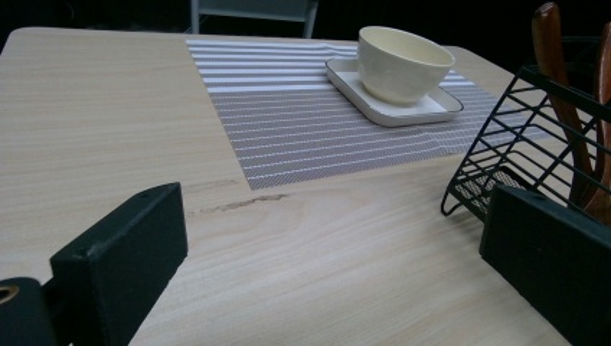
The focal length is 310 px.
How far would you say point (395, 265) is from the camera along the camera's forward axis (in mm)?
216

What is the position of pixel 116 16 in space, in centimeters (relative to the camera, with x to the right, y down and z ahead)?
(-110.4, -91.2, 180.4)

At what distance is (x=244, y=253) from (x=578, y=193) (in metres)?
0.22

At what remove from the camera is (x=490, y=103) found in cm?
47.4

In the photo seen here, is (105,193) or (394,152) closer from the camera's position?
(105,193)

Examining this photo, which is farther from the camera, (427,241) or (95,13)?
(95,13)

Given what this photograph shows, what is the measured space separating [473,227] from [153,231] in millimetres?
258

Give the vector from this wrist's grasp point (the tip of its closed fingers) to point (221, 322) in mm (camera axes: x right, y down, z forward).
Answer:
(-55, 72, 53)

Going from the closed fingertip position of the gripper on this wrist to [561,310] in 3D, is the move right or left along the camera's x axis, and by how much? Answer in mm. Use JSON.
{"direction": "right", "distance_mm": 47}

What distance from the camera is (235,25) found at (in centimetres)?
214.2

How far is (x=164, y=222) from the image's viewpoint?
0.08 meters

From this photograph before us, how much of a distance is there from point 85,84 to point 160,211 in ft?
1.02

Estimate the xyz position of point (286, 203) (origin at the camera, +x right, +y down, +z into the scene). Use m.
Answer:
(-0.015, 0.023, 0.240)

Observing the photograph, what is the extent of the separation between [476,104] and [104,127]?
0.47 metres

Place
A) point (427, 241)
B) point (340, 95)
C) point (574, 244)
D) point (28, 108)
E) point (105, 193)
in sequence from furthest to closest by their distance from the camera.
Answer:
point (340, 95) → point (28, 108) → point (427, 241) → point (105, 193) → point (574, 244)

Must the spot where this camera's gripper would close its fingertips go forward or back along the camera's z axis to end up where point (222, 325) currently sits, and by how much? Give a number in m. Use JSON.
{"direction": "forward", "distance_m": 0.052}

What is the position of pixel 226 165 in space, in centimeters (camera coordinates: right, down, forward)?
(-6.5, -0.7, 25.9)

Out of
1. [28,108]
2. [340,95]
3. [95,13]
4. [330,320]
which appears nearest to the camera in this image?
[330,320]

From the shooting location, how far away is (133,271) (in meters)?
0.07

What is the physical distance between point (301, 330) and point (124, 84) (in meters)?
0.30

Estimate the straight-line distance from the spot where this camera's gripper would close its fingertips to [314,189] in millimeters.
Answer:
145

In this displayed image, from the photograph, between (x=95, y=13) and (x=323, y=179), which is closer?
(x=323, y=179)

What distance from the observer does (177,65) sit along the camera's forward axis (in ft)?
1.22

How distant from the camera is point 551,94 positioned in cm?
18.0

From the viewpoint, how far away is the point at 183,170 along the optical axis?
24.5 cm

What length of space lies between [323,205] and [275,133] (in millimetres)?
98

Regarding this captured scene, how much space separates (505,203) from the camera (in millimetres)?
82
